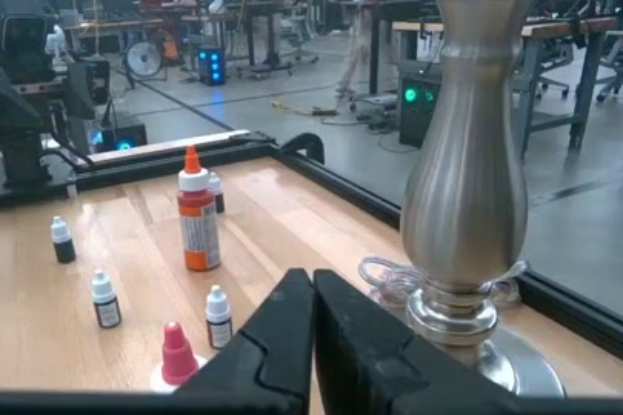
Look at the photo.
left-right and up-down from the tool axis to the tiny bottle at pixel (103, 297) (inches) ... 5.4 to the left, 5.6 down
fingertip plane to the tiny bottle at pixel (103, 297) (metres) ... 0.258
